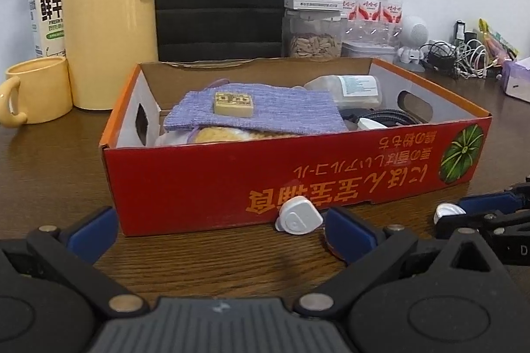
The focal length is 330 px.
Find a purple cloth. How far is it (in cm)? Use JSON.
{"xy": [295, 111], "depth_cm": 28.1}
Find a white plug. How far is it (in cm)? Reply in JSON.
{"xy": [299, 216], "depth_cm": 20.8}
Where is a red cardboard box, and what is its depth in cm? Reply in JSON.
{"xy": [312, 177], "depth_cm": 21.1}
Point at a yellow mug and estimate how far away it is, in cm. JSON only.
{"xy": [35, 89], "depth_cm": 38.8}
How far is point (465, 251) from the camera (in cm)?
7.3
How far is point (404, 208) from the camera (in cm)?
23.1
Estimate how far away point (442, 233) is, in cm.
18.9
